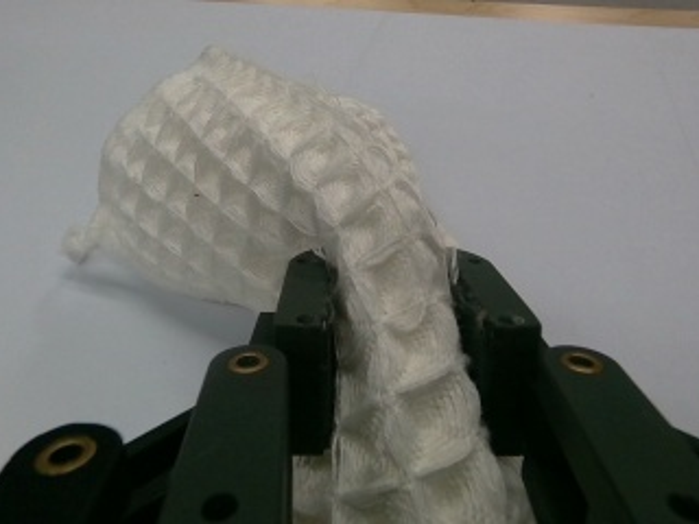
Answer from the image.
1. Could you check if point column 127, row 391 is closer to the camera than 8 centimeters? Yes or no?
No
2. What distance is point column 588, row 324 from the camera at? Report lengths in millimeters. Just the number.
148
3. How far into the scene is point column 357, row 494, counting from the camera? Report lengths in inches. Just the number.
3.0
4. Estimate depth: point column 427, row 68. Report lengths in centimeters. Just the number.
27.1
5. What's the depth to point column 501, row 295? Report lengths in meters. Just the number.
0.085
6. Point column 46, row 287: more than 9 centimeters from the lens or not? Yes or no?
Yes
